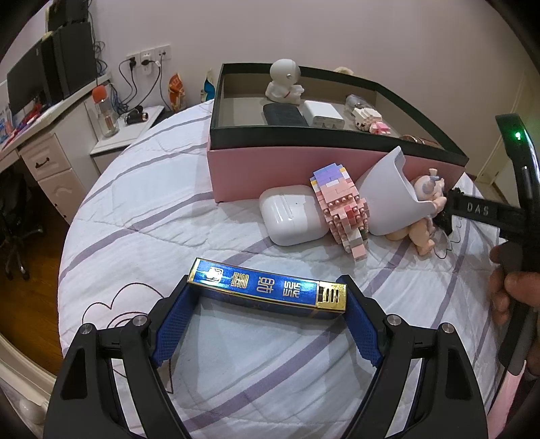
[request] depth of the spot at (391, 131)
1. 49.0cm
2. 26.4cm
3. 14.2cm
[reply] 2
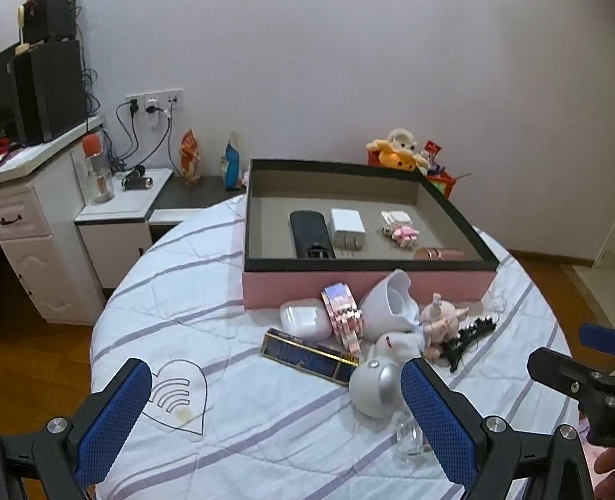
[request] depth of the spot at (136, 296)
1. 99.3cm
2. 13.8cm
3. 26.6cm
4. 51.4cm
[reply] 3
